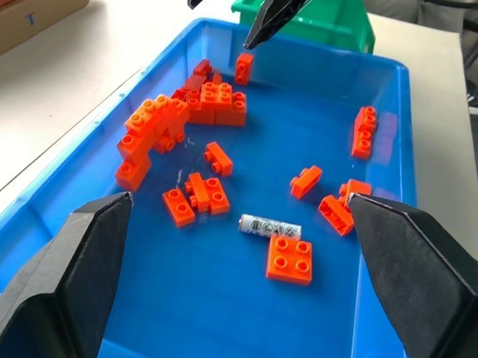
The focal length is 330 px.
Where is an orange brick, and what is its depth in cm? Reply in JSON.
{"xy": [289, 265], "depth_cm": 22.8}
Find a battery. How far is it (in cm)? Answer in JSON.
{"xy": [250, 223], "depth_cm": 24.7}
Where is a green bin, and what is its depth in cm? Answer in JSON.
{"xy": [335, 13], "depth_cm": 39.4}
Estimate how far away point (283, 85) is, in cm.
38.4
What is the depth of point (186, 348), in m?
0.198
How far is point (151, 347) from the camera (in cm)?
19.7
